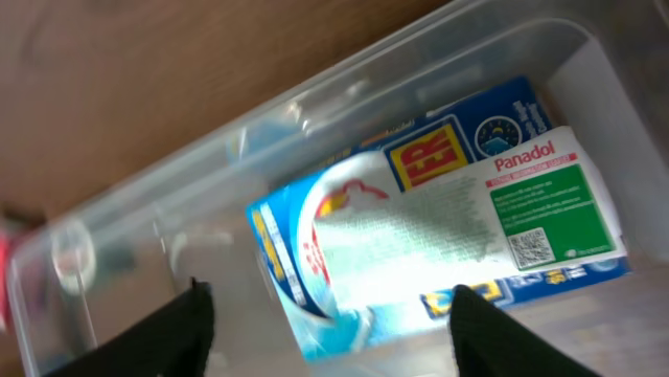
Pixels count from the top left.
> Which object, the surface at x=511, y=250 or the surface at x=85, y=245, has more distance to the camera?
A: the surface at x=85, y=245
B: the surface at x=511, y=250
A
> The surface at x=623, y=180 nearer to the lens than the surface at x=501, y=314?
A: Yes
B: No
B
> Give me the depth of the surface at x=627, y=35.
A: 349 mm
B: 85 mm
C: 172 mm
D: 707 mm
C
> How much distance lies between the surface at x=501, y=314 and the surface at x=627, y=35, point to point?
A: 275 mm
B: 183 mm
B
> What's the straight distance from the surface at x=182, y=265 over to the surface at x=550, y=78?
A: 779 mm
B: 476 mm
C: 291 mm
C
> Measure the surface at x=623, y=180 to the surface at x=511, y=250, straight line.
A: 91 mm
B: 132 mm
A
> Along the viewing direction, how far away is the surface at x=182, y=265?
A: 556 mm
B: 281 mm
B
